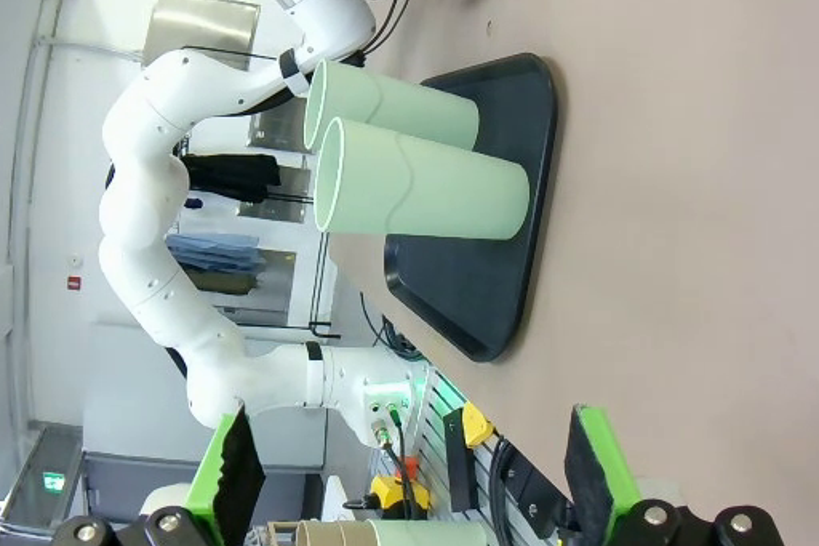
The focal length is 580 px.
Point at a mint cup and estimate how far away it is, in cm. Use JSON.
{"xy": [349, 93], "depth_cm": 48.9}
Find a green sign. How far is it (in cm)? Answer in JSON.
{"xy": [53, 479], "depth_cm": 373.7}
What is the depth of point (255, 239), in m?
4.210
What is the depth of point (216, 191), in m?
3.916
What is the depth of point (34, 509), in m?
3.341
